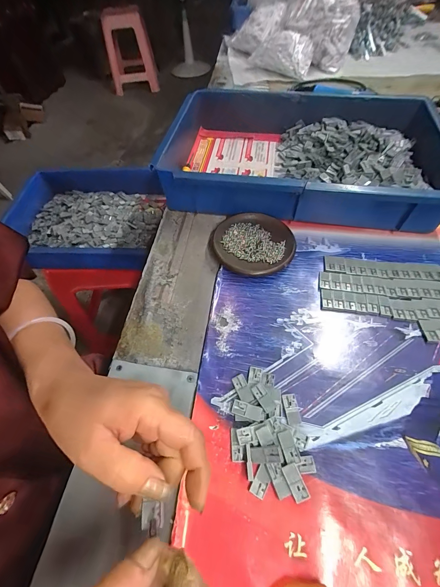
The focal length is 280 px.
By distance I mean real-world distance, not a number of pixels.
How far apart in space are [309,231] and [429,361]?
0.222 m

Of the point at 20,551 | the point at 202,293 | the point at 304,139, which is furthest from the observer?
the point at 304,139

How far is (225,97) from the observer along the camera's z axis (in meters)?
0.554

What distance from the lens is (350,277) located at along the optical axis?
14.27 inches

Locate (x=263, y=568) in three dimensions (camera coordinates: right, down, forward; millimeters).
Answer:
(34, 212, 214)

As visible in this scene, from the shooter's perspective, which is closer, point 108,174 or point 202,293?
point 202,293

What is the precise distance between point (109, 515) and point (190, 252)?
0.301 meters

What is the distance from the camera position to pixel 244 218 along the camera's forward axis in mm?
410

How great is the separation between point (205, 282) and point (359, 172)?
1.002 ft

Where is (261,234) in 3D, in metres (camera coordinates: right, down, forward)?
(0.060, -0.086, 0.403)

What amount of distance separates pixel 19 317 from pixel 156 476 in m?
0.205

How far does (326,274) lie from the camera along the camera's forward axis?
0.366 meters

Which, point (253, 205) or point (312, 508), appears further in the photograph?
point (253, 205)

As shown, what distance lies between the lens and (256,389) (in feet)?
0.920

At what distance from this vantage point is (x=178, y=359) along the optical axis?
310 mm

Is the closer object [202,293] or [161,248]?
[202,293]

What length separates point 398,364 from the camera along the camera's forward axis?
300 millimetres

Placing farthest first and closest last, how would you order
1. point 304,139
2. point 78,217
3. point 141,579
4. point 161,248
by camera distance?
point 78,217
point 304,139
point 161,248
point 141,579

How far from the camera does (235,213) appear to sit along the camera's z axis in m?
0.413

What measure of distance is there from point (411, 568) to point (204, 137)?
0.659 m

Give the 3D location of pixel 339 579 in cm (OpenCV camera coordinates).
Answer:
(9.0, 21.6, 20.9)

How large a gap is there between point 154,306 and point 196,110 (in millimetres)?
509

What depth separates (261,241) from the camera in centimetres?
39.7
